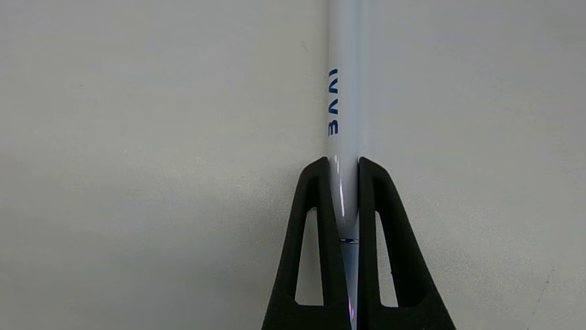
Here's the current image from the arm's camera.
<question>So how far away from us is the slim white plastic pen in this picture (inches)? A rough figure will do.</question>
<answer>6</answer>
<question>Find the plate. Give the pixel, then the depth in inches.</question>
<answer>not visible</answer>
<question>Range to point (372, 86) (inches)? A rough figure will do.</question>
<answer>6</answer>
